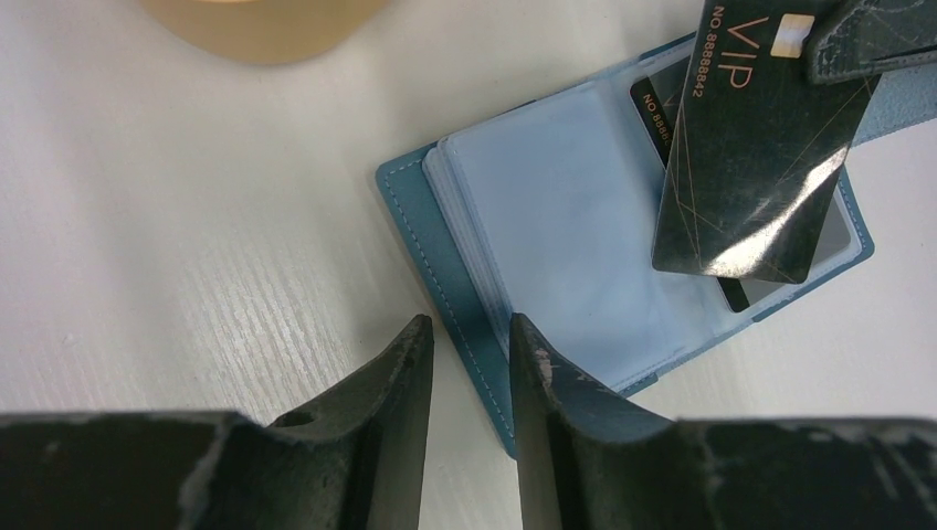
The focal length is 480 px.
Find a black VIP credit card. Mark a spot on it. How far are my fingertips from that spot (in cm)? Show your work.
Where the fingertips would meet: pixel (469, 326), depth ≈ 14.9 cm
Black VIP credit card: pixel (766, 126), depth ≈ 14.5 cm
Ahead = object depth - fingertip depth = 14.5 - 14.9 = -0.4 cm
Right of the fingertips ≈ 9.1 cm
Down from the fingertips ≈ -6.2 cm
Distance = √(ahead² + right² + down²) = √((-0.4)² + 9.1² + (-6.2)²) = 11.0 cm
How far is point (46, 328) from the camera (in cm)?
13.3
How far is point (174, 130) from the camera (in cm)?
13.9
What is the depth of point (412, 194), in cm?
14.8
